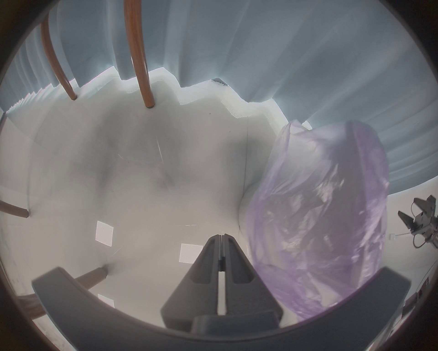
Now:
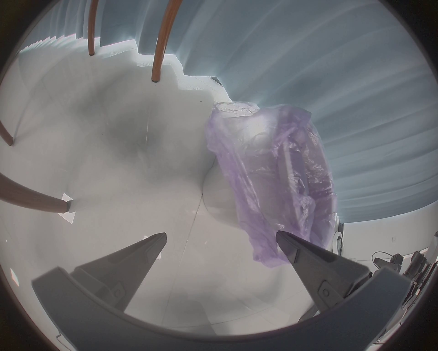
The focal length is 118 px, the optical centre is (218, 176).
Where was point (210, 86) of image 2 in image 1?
[215, 90]
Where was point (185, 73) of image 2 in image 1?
[182, 85]
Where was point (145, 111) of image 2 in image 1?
[152, 146]
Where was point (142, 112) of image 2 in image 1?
[148, 149]
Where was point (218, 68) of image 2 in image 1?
[218, 68]
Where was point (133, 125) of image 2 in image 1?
[143, 168]
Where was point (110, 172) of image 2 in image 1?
[138, 230]
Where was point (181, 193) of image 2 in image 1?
[218, 231]
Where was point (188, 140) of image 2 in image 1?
[211, 166]
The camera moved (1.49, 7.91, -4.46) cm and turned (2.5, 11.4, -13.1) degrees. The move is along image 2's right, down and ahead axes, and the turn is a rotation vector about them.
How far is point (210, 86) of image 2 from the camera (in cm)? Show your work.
In image 1: (215, 90)
Lens distortion: too large to triangulate
Depth by eye ≈ 40.6 cm
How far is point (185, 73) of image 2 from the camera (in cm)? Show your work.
In image 1: (182, 85)
Lens distortion: too large to triangulate
Depth by eye ≈ 31.2 cm
